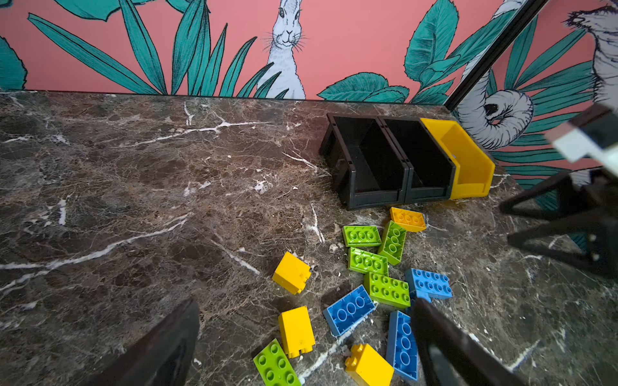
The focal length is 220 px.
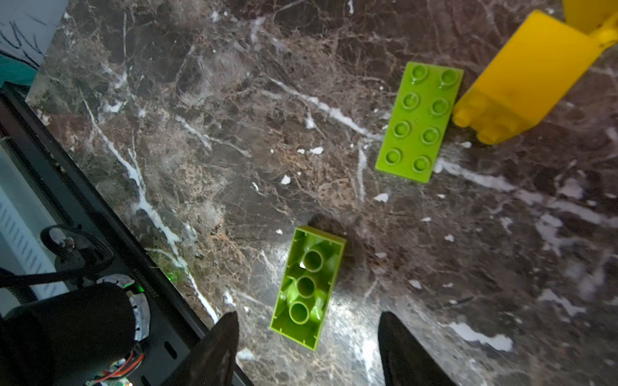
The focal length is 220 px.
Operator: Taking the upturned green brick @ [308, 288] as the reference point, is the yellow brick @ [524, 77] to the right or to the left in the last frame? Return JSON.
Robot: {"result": "right"}
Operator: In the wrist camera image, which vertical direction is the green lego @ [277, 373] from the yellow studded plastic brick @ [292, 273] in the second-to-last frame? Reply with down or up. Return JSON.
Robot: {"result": "down"}
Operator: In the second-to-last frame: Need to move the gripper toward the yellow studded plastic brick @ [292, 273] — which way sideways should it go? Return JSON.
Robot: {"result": "left"}
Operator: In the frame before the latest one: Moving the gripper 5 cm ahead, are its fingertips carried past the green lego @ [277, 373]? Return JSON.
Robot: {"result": false}
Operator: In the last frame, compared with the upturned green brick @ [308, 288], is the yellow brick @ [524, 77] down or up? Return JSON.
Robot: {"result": "up"}
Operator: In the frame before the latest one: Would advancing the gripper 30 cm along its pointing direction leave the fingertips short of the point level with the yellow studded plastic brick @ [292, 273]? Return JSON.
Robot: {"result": false}
